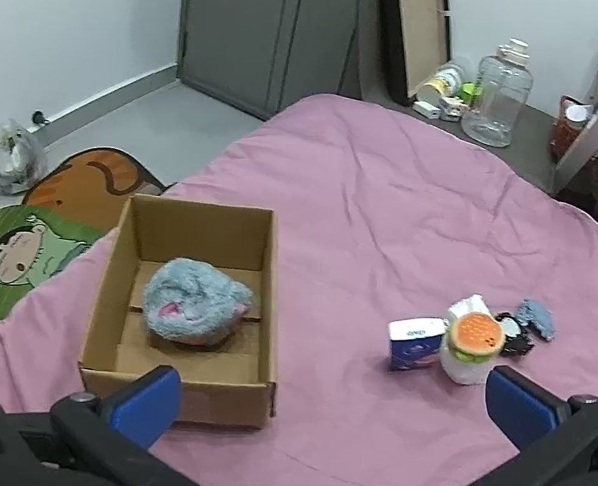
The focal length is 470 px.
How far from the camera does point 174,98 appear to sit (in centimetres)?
167.2

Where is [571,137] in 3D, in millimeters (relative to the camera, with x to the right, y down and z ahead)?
(568, -228, 849)

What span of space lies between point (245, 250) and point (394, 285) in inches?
6.98

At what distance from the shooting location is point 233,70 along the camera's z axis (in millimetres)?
1621

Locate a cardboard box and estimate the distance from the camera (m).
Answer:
(107, 316), 0.388 m

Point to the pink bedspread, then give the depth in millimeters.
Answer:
(371,215), 618 millimeters

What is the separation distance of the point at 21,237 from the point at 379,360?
1.020 meters

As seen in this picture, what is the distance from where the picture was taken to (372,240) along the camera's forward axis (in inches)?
23.01

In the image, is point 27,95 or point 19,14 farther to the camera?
point 27,95

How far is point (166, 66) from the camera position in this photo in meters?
1.690

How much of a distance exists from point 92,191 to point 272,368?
1085mm

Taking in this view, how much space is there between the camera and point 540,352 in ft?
1.587

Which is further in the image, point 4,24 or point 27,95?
point 27,95

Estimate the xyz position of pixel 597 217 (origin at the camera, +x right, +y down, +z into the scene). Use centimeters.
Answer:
(76.2, -7.2, 102.8)

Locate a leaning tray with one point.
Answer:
(413,2)

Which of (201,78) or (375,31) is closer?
(375,31)

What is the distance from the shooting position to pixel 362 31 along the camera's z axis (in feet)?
2.817

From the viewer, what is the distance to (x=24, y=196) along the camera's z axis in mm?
1178

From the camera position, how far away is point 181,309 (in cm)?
41.6

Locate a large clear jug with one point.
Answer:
[498, 97]

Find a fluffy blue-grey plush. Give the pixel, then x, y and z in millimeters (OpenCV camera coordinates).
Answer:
[196,307], at (-92, 57, 412)

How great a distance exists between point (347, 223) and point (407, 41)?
53.6 cm

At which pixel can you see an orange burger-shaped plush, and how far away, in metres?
(476, 331), 0.406 metres
